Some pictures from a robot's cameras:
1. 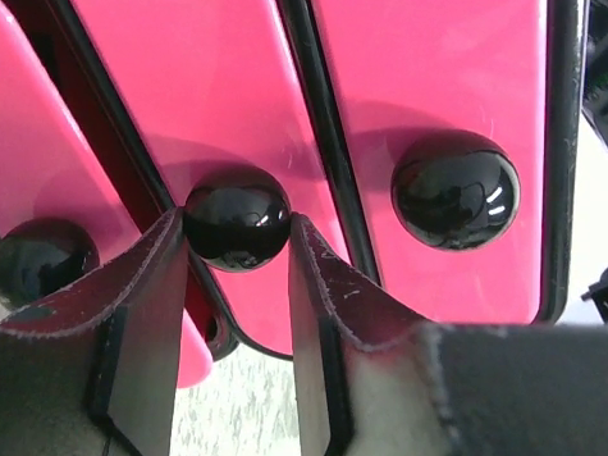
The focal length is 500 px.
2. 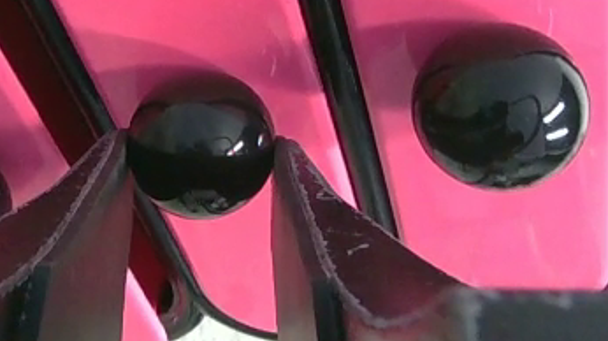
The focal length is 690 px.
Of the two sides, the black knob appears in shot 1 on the right.
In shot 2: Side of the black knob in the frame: right.
